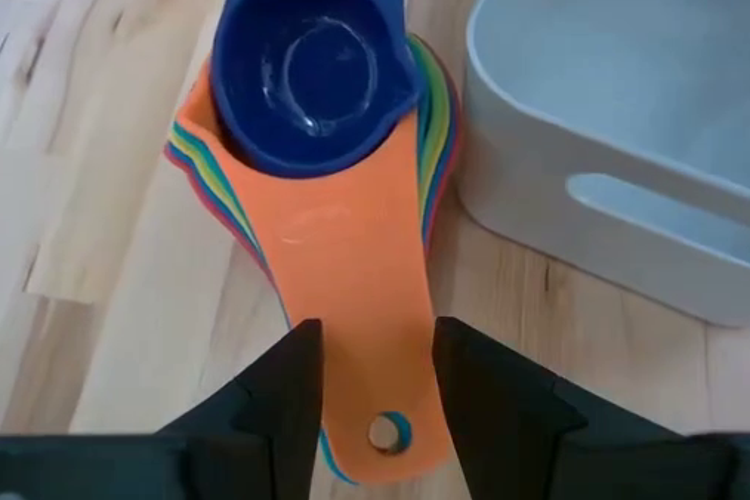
How far do the arm's fingertips sit from the dark blue cup seen at (x=314, y=74)? Answer: 7.5cm
